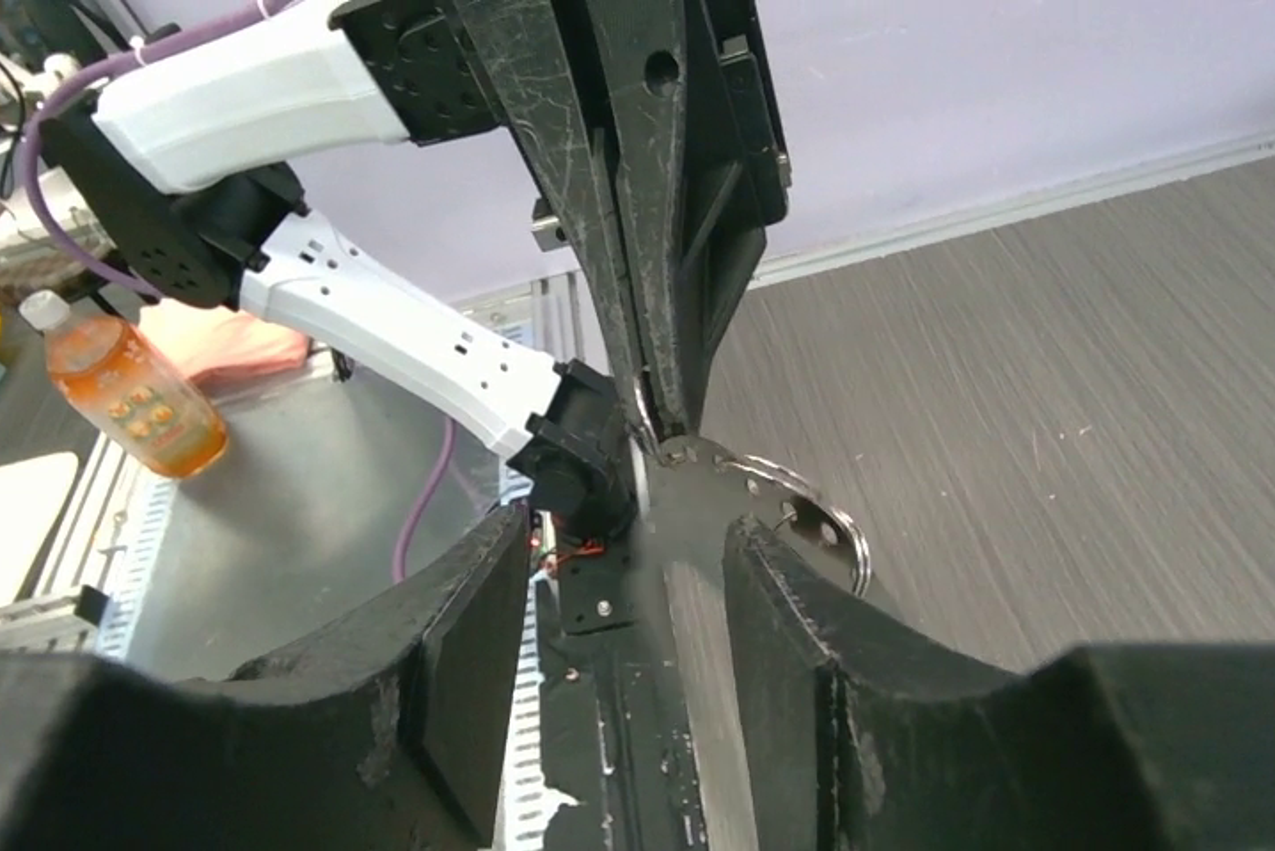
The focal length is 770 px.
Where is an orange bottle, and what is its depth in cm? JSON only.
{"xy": [118, 381], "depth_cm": 66.0}
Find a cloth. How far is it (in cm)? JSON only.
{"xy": [217, 341], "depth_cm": 83.9}
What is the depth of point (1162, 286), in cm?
64.0
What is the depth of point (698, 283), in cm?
19.6
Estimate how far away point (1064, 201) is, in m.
0.726
